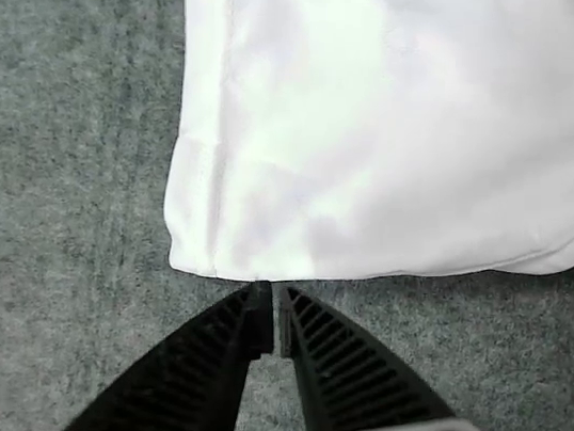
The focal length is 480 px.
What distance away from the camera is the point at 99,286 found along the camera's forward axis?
0.666ft

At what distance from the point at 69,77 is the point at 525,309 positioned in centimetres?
21.0

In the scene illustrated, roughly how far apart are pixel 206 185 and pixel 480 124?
0.356ft

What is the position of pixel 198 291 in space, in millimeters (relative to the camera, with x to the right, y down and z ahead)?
(-37, 32, 202)

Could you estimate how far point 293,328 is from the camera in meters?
0.111

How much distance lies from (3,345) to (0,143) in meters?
0.084

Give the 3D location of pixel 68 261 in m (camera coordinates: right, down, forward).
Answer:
(-0.090, 0.019, 0.203)

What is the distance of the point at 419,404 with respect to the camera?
0.084 m

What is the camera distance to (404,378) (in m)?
0.091

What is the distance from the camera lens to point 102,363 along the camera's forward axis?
8.07 inches

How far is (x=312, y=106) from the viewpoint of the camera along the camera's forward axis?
0.612 feet

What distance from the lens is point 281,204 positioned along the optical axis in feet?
0.599

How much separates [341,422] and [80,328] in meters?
0.156

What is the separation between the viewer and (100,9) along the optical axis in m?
0.195

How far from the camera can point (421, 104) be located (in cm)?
18.9

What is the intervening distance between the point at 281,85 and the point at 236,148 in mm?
30

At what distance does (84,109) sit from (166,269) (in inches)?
2.87

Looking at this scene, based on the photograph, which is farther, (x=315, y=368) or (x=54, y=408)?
(x=54, y=408)

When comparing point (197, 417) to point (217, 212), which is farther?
point (217, 212)

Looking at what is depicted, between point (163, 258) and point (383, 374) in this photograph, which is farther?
point (163, 258)

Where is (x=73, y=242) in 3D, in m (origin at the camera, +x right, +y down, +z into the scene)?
(-0.088, 0.011, 0.202)
